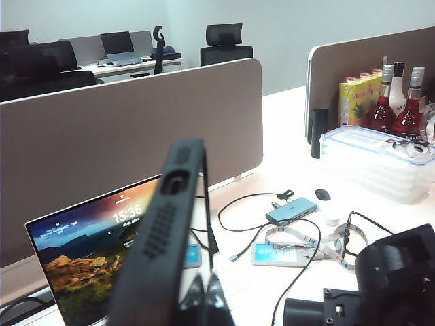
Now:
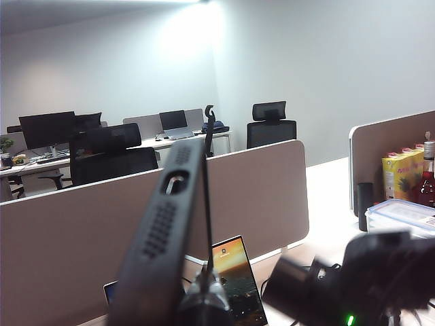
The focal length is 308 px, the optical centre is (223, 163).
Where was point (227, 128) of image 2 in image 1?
[179, 55]
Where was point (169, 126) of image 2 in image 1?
[113, 50]
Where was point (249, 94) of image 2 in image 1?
[201, 17]
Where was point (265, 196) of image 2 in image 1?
[218, 122]
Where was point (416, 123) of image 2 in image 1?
[376, 46]
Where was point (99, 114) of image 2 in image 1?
[26, 31]
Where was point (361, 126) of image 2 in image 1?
[323, 46]
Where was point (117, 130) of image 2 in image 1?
[47, 49]
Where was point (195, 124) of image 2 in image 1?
[143, 49]
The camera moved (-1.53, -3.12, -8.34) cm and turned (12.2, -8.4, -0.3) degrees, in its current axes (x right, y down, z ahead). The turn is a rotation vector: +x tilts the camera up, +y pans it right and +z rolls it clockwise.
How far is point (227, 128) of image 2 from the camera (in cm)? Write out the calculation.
Same point in image 1: (179, 55)
Lens distortion: small
With the camera's turn undone = (179, 55) rotated by (-12.2, 8.4, 0.3) degrees = (226, 125)
Disparity in y = 125 − 128 = -3 px, too small to triangulate
Depth by eye ≈ 473.5 cm
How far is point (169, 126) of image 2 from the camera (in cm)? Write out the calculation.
Same point in image 1: (113, 50)
Lens distortion: small
With the camera's turn undone = (113, 50) rotated by (-12.2, 8.4, 0.3) degrees = (166, 123)
Disparity in x = 166 − 169 = -3 px, too small to triangulate
Depth by eye ≈ 451.0 cm
